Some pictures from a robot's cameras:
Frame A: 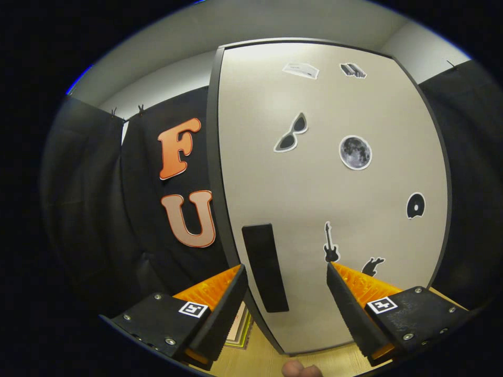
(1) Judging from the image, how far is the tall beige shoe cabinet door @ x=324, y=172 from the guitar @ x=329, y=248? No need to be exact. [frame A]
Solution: Estimated: 10 cm.
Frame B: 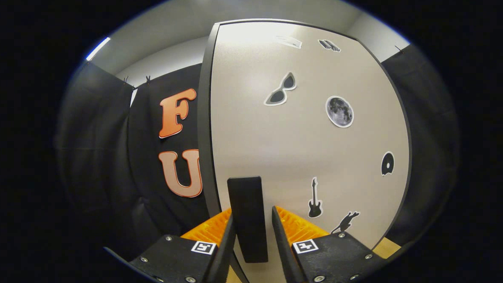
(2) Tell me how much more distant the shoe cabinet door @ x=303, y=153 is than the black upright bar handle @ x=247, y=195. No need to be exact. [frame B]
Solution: That's about 3 cm.
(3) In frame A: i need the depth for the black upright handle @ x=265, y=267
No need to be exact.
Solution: Looks like 19 cm.
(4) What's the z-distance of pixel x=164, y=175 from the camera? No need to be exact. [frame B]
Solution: The camera is 67 cm from pixel x=164, y=175.
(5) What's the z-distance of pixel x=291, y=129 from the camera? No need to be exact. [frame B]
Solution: 15 cm from the camera.
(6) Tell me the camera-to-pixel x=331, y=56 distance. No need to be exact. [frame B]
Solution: About 16 cm from the camera.
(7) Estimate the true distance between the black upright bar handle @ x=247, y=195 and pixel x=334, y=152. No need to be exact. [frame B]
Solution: They're about 11 cm apart.
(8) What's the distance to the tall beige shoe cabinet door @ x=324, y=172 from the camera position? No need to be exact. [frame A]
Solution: Roughly 18 cm.
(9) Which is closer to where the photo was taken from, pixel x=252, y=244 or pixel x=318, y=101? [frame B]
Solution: Pretty sure it's pixel x=252, y=244.
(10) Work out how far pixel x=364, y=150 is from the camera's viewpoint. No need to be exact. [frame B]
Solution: Somewhere near 14 cm.
